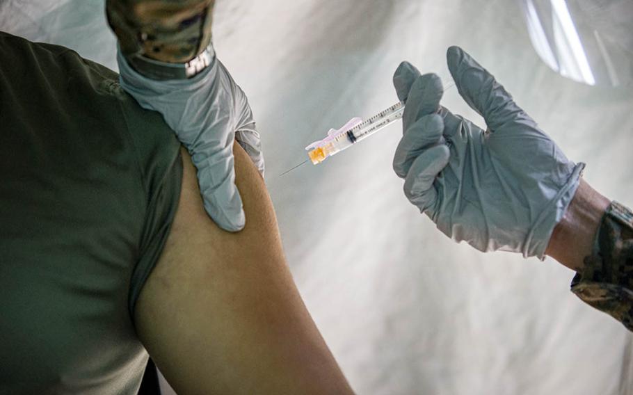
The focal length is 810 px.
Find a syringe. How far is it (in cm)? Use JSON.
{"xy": [353, 133], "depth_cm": 59.5}
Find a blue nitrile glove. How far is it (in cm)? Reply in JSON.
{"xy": [481, 163], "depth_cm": 55.6}
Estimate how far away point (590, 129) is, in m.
0.686
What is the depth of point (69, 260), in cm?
44.2
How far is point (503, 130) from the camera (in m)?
0.549
